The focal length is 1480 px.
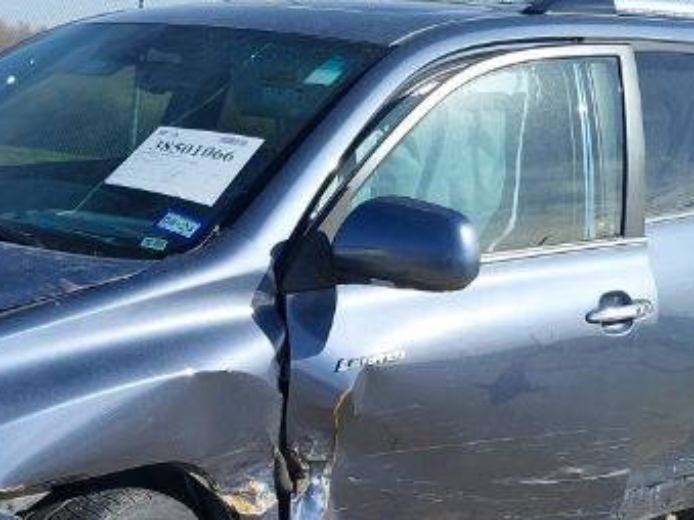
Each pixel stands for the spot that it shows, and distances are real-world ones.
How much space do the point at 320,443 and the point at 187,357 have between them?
0.44 metres

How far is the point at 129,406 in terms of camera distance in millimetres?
2822

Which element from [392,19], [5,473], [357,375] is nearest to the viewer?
[5,473]

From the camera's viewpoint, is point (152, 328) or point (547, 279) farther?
point (547, 279)

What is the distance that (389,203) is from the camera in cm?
326

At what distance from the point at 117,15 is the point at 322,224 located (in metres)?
1.38

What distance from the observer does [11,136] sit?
398 cm

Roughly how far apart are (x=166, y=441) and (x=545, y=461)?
1.30 metres

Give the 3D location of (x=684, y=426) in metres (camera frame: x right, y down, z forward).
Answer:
(0.96, 0.48, 4.39)

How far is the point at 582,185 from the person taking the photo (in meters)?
4.09

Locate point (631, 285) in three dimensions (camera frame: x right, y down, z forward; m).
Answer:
(0.75, 0.07, 4.07)

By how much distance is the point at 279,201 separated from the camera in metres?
3.29

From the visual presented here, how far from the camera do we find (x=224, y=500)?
3078 mm

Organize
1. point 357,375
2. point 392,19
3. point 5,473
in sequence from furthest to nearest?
point 392,19 > point 357,375 > point 5,473

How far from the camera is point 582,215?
160 inches

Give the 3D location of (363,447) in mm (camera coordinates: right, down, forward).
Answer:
(37, 421, 3345)

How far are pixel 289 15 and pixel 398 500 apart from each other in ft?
4.47

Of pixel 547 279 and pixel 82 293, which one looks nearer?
pixel 82 293

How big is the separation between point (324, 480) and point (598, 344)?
971 mm

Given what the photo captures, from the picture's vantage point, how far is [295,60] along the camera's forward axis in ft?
12.3

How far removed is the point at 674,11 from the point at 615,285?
4.12 ft

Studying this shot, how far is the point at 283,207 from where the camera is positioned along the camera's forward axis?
3.29 meters

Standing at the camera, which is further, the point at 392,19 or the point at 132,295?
the point at 392,19
